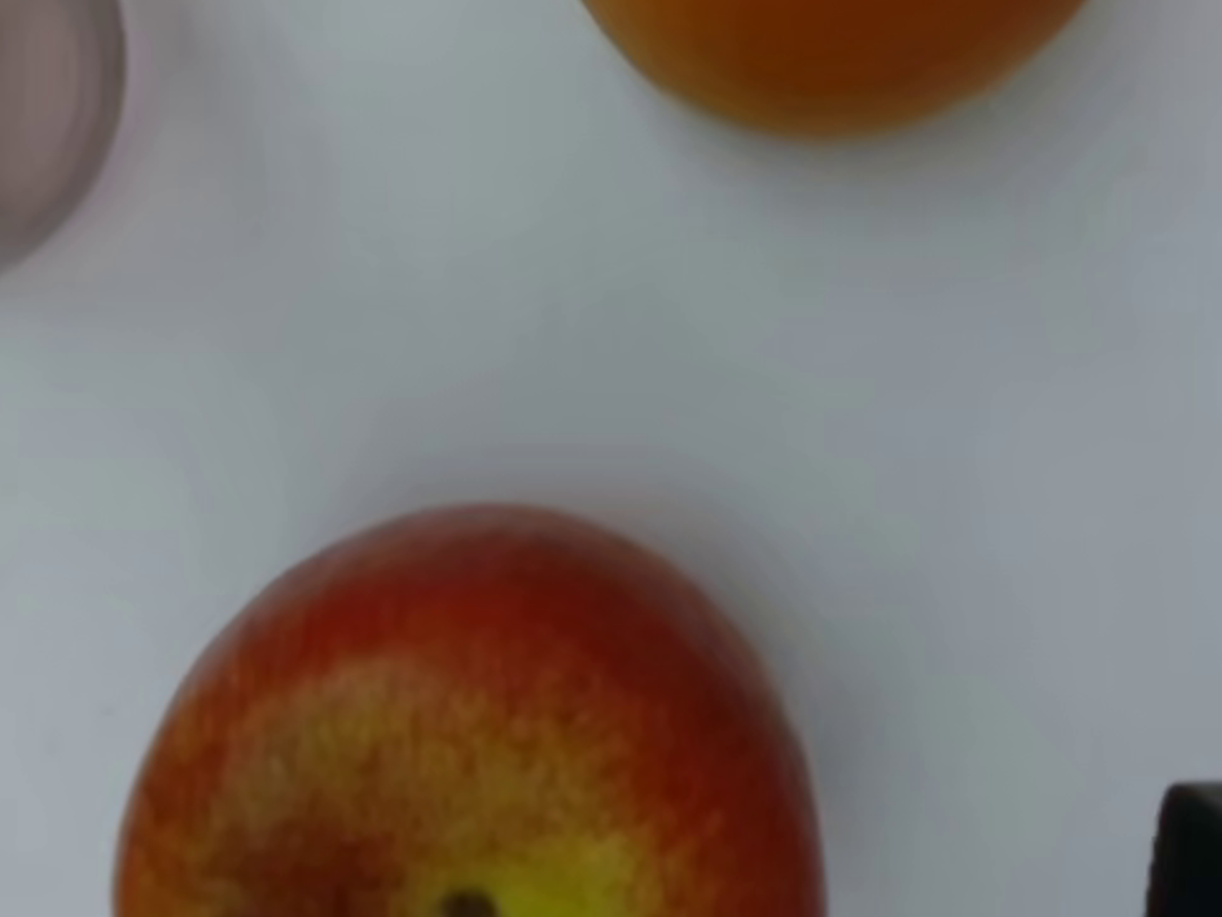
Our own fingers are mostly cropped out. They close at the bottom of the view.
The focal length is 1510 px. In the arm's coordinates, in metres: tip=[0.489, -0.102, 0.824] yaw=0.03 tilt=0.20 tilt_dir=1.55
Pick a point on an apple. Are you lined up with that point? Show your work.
Apple: pixel (469, 814)
Spot straight below the gripper: (542, 750)
Error right in the picture ~ -0.007 m
Error up in the picture ~ -0.007 m
Picture right, in the arm's axes = (cos(yaw), sin(yaw)) = (cos(0.03), sin(0.03)) = (1.000, 0.030)
Picture up, in the arm's axes = (-sin(yaw), cos(yaw)) = (-0.030, 1.000)
Move = error right * picture right + error up * picture up = -0.007 * (1.000, 0.030) + (-0.007) * (-0.030, 1.000) = (-0.007, -0.007) m
Target = tip + move = (0.489, -0.102) + (-0.007, -0.007) = (0.482, -0.109) m
Distance to move = sqrt((-0.007)**2 + (-0.007)**2) = 0.010 m
Lined up (within 0.02 m)? 0.010 < 0.02, so yes
